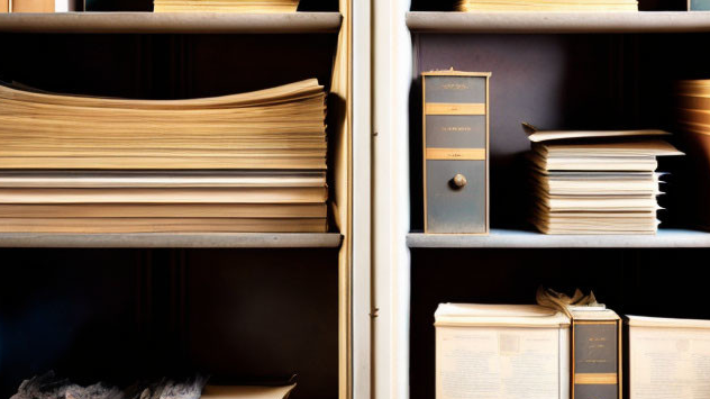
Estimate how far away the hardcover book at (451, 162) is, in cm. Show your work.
Edges: (455, 71), (455, 234)
True size ≈ 32.5 cm
Apparent size = 234 - 71 = 163 px
Focal length ≈ 720 px
Depth = focal length × true size / apparent size = 720 × 32.5 / 163 = 143.6 cm
